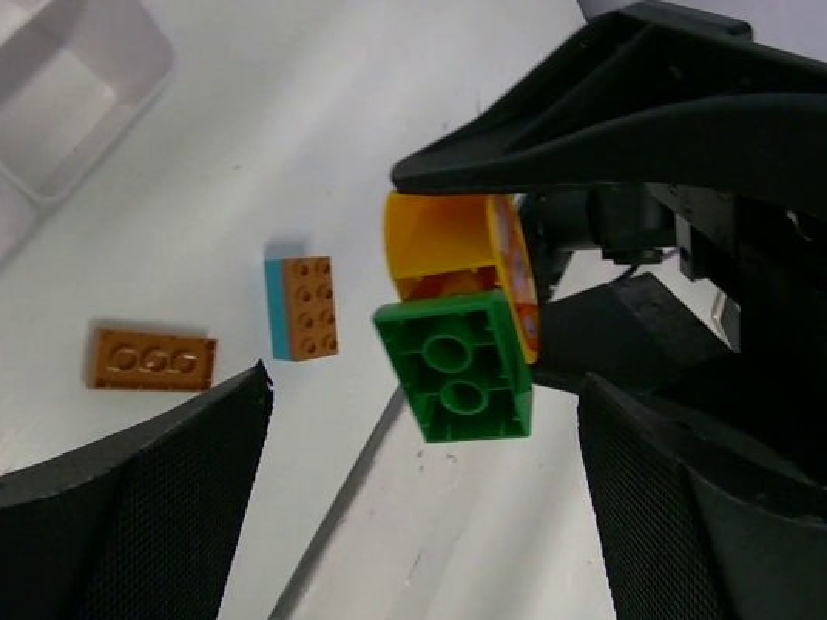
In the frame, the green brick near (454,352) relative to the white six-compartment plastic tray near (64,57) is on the right.
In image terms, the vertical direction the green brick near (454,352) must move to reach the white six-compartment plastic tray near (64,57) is up.
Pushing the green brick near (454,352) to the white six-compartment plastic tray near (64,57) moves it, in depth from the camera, farther
